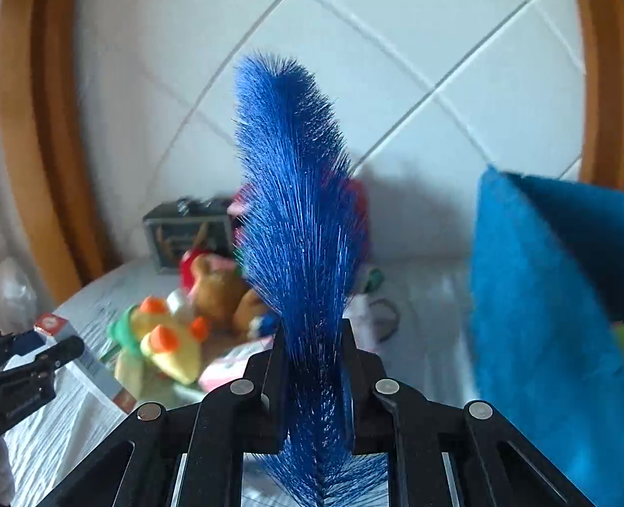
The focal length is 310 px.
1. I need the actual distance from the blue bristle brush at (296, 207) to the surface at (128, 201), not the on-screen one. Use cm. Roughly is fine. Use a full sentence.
The actual distance between the blue bristle brush at (296, 207) and the surface at (128, 201) is close to 91 centimetres.
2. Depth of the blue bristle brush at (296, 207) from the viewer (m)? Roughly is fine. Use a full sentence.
In camera coordinates, the blue bristle brush at (296, 207) has a depth of 0.13 metres.
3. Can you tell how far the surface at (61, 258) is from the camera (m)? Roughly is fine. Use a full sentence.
The distance between the lens and the surface at (61, 258) is 0.79 metres.
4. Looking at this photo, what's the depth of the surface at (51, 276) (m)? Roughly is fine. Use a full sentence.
The surface at (51, 276) lies at roughly 0.85 metres from the camera.
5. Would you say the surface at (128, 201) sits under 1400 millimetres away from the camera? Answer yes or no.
yes
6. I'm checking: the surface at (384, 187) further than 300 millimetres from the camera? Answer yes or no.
yes
